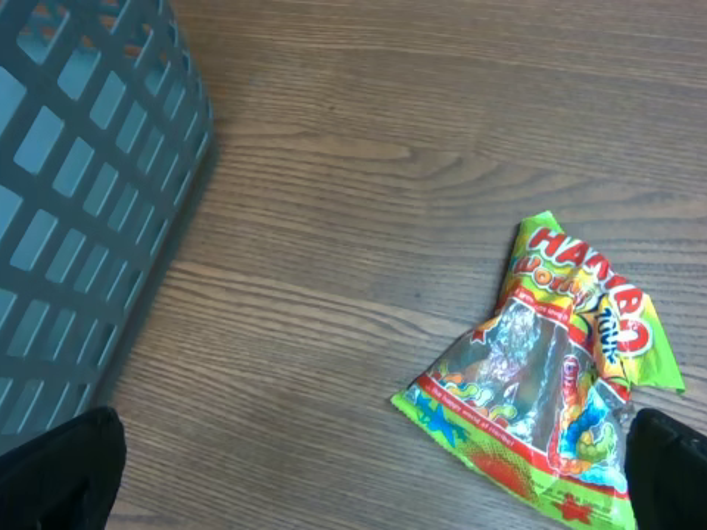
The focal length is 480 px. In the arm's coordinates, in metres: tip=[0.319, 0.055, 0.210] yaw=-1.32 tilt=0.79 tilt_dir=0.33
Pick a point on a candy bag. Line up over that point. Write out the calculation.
Candy bag: at (519, 399)
Going straight down, the gripper lands at: (393, 434)
Gap right in the picture ≈ 0.071 m
Gap up in the picture ≈ 0.019 m
Picture right, in the arm's axes = (cos(yaw), sin(yaw)) = (cos(-1.32), sin(-1.32)) = (0.248, -0.969)
Picture up, in the arm's axes = (-sin(yaw), cos(yaw)) = (0.969, 0.248)
Move = gap right * picture right + gap up * picture up = 0.071 * (0.248, -0.969) + 0.019 * (0.969, 0.248) = (0.036, -0.064) m
Goal = tip + move = (0.319, 0.055) + (0.036, -0.064) = (0.355, -0.009) m
Length of the move = sqrt(0.036^2 + (-0.064)^2) = 0.073 m
Lined up to begin with (within 0.02 m)? 0.073 >= 0.02, so no
